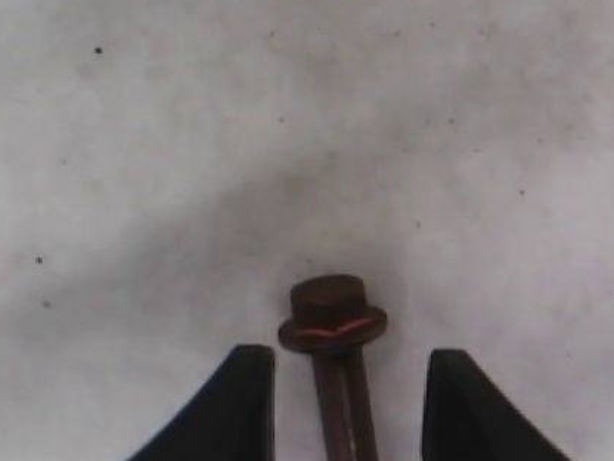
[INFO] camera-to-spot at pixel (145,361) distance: 137 mm
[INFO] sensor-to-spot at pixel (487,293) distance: 146 mm
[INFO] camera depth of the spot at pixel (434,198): 141 mm
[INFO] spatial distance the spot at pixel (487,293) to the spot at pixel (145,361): 68 mm
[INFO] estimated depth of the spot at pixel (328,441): 139 mm
